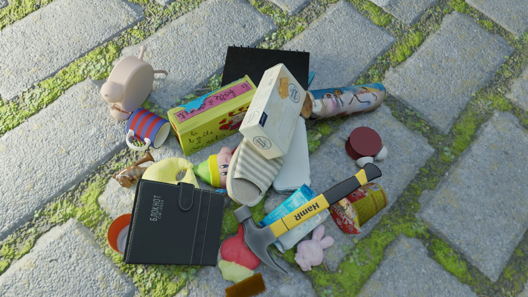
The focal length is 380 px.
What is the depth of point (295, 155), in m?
0.91
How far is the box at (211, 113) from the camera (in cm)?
92.2
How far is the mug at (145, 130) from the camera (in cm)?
90.1
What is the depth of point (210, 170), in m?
0.85
